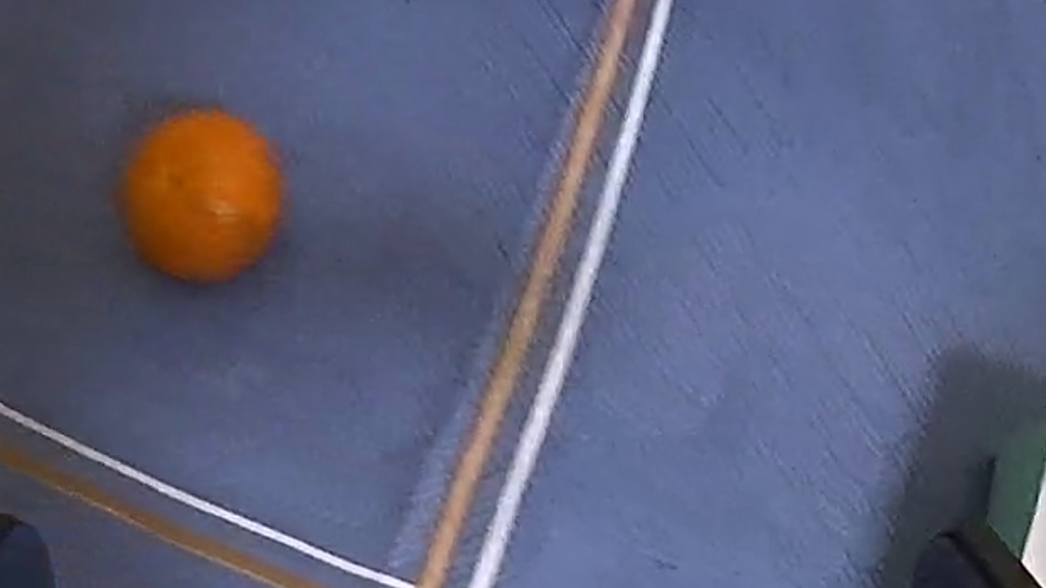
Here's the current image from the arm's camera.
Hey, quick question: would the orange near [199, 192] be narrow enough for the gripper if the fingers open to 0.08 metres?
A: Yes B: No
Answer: A
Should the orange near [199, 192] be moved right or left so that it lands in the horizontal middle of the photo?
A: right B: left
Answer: A
